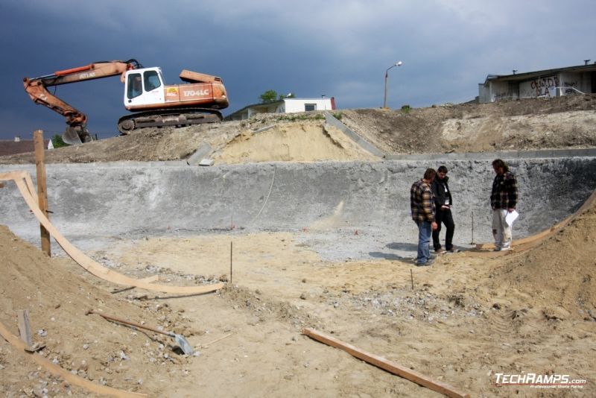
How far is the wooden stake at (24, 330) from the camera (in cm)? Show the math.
Edges: (24, 309), (28, 346)
Real size ~ 30.2 cm
Apparent size = sqrt((28 - 24)**2 + (346 - 309)**2) = 37 px
Focal length ~ 460 px
Depth = focal length * real size / apparent size = 460 * 30.2 / 37 = 375.5 cm
